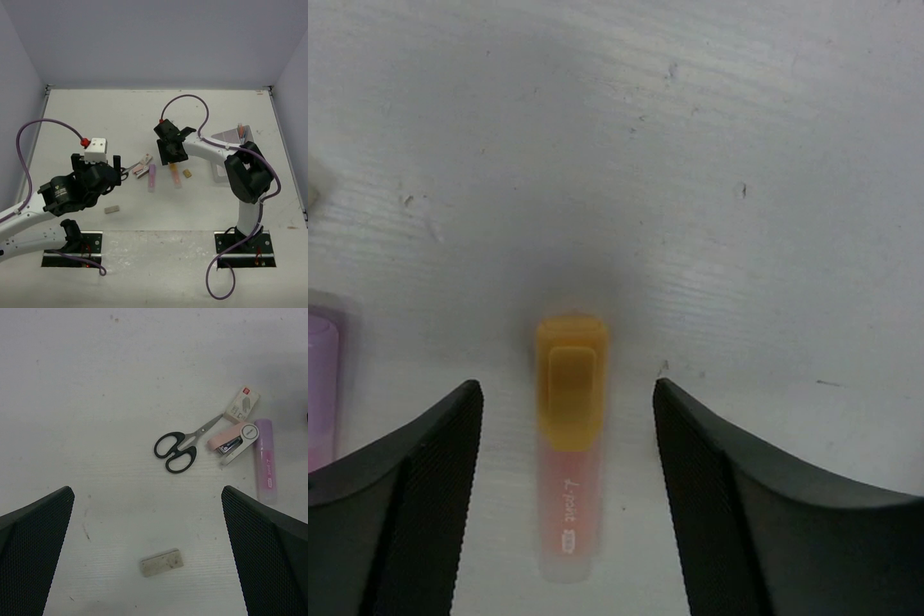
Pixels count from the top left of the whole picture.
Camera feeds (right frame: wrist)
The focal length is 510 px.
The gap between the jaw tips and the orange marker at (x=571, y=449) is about 3.6 cm.
